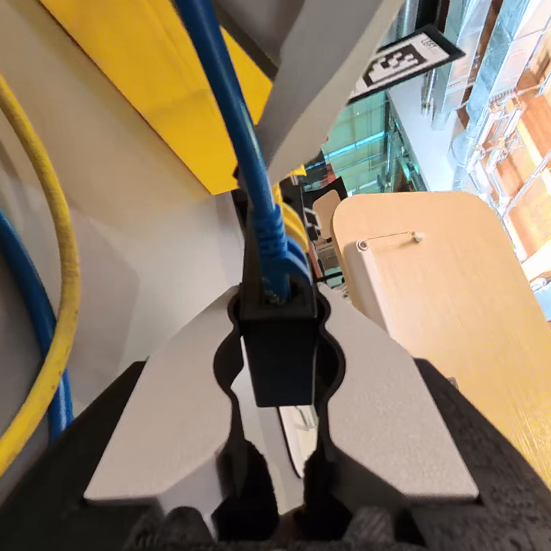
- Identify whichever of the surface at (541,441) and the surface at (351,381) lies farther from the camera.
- The surface at (541,441).
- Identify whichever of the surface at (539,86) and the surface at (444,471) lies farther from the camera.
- The surface at (539,86).
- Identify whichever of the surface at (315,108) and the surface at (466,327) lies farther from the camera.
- The surface at (466,327).
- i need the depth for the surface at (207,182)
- 0.385 m.
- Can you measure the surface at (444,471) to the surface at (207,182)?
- 0.361 m.
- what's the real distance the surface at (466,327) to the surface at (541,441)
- 0.134 m.
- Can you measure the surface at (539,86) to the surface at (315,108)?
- 5.202 m.
